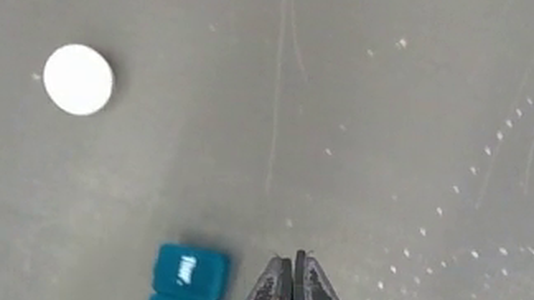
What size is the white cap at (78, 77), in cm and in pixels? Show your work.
Physical span ≈ 4.6 cm
Edge pixels: (78, 45), (78, 114)
Apparent span = 114 - 45 = 69 px
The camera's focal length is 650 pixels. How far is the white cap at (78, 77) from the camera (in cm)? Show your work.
Distance from the camera = focal length * physical span / apparent span = 650 * 4.6 / 69 = 43.3 cm
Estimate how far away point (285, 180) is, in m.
0.387
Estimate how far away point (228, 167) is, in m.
0.394
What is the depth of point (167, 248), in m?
0.371
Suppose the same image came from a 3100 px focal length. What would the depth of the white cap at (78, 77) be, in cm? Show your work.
Distance from the camera = focal length * physical span / apparent span = 3100 * 4.6 / 69 = 206.7 cm
